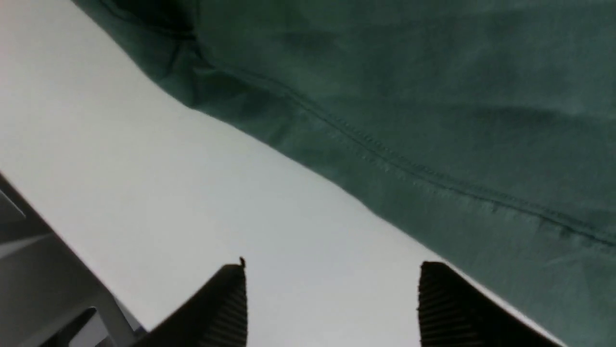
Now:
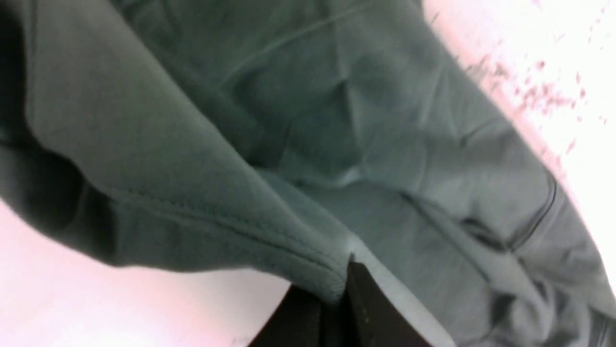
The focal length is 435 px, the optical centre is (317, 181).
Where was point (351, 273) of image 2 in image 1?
on the gripper
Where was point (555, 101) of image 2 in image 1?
out of view
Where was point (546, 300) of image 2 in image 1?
out of view
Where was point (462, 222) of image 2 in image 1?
out of view
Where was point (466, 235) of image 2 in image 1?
out of view
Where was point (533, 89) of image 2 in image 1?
out of view
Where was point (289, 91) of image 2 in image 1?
out of view
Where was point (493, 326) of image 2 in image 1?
out of view
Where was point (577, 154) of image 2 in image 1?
out of view
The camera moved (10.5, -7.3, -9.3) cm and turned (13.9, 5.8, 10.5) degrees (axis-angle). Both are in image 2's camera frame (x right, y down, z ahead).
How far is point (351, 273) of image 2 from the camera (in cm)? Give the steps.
In image 1: it moves with the camera, so can't triangulate
Estimated depth ≈ 10.6 cm
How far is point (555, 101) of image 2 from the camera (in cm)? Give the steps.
In image 1: out of view, so can't triangulate
Estimated depth ≈ 28.9 cm
